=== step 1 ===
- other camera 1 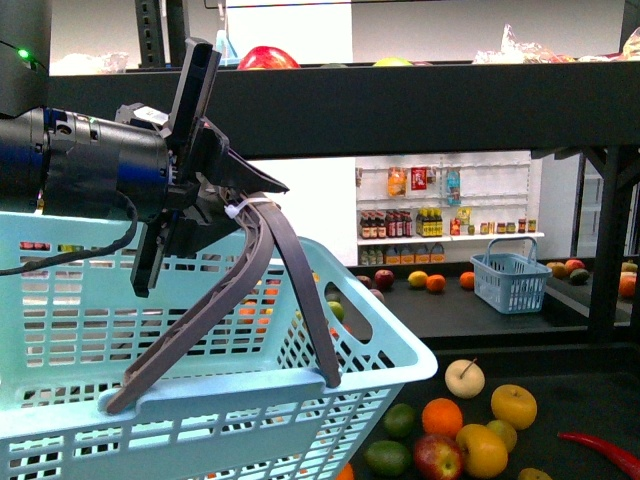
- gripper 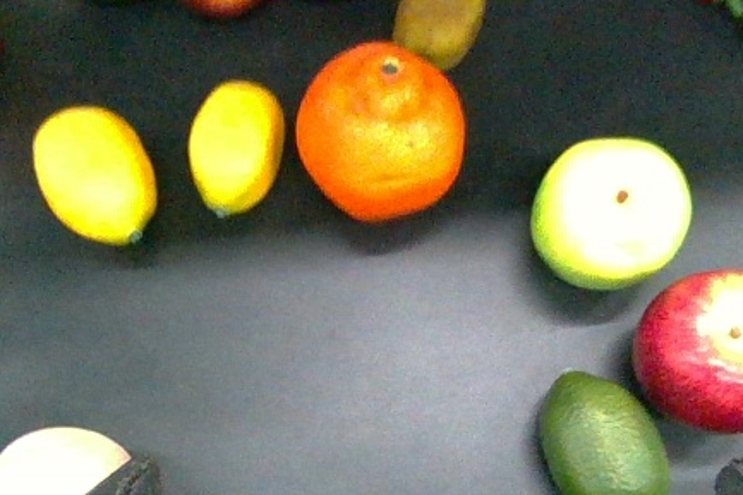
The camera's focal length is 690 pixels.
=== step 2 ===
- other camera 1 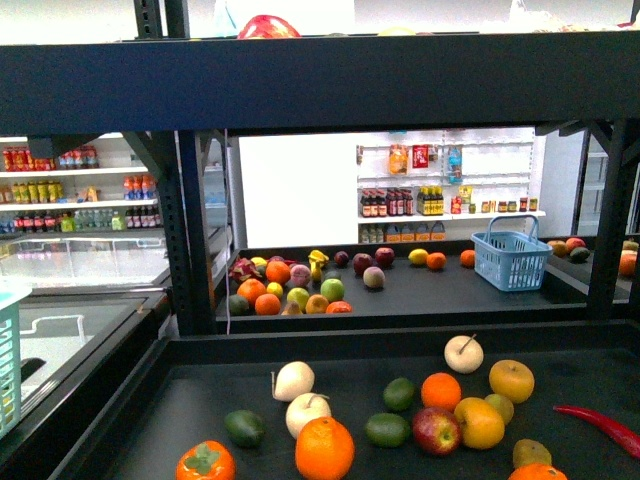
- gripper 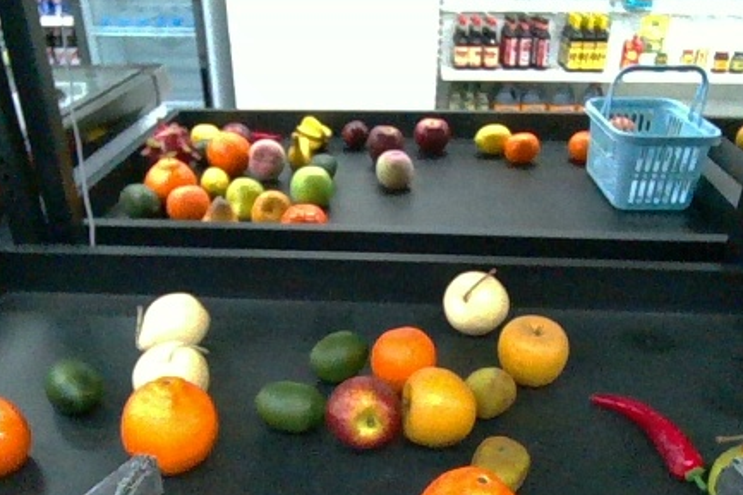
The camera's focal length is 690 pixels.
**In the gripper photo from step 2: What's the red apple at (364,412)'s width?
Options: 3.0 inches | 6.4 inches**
3.0 inches

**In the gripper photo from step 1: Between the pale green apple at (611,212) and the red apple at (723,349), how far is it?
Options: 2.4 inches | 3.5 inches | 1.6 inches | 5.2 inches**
3.5 inches

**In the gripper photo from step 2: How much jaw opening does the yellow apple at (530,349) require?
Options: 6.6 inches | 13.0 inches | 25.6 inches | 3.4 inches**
3.4 inches

